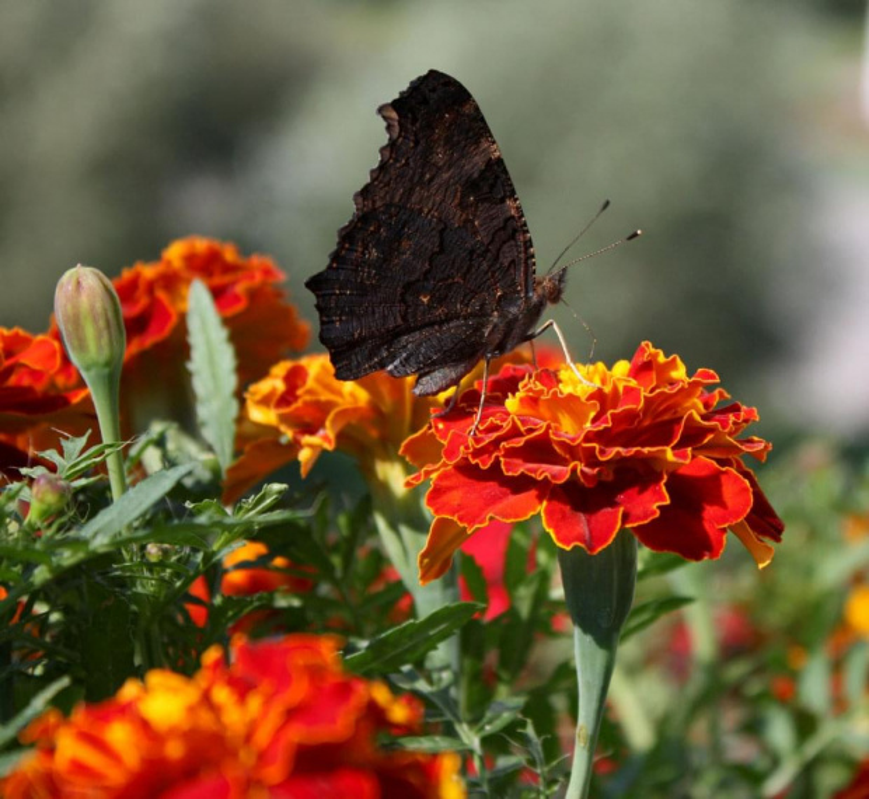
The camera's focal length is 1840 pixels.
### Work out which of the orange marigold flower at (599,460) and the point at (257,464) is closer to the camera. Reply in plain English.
I'd say the orange marigold flower at (599,460).

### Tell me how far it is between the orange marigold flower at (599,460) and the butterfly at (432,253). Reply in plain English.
5.4 cm

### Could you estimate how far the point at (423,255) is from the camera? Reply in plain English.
The depth is 22.8 cm.

